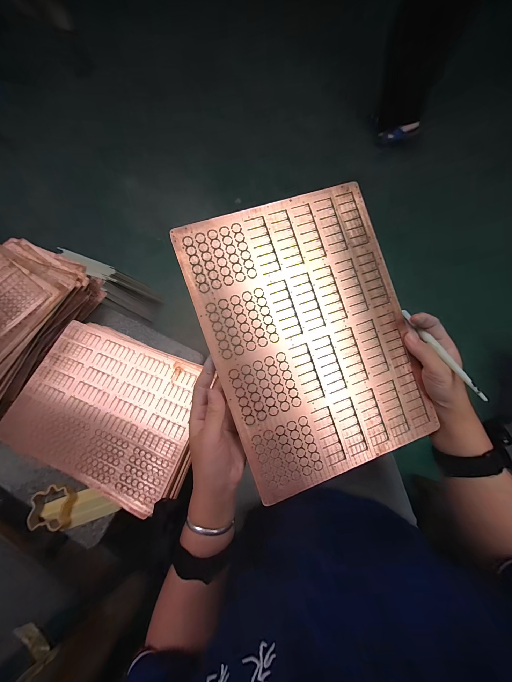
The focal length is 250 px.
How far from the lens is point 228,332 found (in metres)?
0.29

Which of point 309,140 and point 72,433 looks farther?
point 309,140

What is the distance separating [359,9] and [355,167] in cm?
71.0

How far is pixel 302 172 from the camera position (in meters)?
1.66

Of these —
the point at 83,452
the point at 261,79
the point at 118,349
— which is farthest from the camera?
the point at 261,79

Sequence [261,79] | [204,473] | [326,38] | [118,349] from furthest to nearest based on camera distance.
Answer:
1. [261,79]
2. [326,38]
3. [118,349]
4. [204,473]

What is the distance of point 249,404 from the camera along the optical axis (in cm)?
28.7

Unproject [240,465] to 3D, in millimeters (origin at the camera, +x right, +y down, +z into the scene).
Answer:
(-19, 147, 293)

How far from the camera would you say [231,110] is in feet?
5.55

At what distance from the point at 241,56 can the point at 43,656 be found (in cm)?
258.6

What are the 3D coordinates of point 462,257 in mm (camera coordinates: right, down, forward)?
(993, -403, 1197)

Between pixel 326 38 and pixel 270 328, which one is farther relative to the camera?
pixel 326 38

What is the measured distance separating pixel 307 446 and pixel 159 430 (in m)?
0.28

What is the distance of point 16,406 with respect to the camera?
458 mm

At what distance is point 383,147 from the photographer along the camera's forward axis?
1.46 m

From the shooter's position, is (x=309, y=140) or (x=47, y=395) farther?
(x=309, y=140)

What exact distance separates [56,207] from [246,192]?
130.7cm

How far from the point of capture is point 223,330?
0.939 feet

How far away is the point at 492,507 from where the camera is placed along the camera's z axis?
0.29 meters

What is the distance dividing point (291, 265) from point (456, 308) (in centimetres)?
139.7

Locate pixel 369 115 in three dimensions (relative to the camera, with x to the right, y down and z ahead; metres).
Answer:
(0.695, -1.380, 1.524)

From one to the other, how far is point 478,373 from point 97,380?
1602 mm

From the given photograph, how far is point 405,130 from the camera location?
1.35 metres
